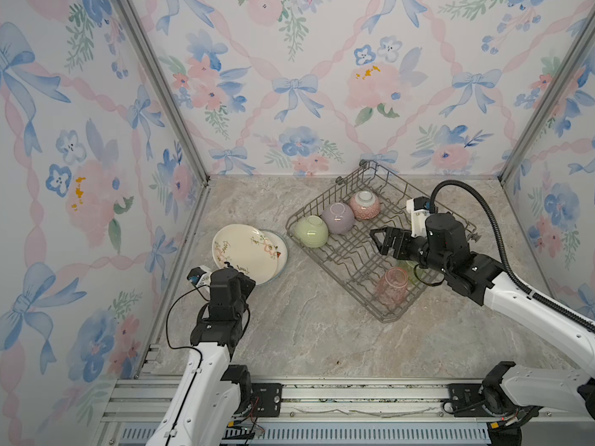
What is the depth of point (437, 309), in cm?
90.1
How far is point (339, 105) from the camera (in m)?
1.036
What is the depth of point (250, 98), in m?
1.012
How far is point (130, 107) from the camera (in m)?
0.830
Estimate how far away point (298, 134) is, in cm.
111.9
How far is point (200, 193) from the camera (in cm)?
123.9
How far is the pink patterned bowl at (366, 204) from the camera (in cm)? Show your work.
Edge pixels: (355, 193), (377, 215)
Actual size: about 10.6 cm
Apparent size = sqrt((377 - 355)^2 + (215 - 193)^2) = 31 px
Focal length: about 310 px
Depth = focal length * actual size / apparent size = 310 * 10.6 / 31 = 106.0 cm
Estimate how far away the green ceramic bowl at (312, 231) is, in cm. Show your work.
Edge pixels: (295, 231), (328, 231)
Actual size: about 10.5 cm
Apparent size = 328 - 295 = 33 px
Depth = focal length * actual size / apparent size = 310 * 10.5 / 33 = 98.6 cm
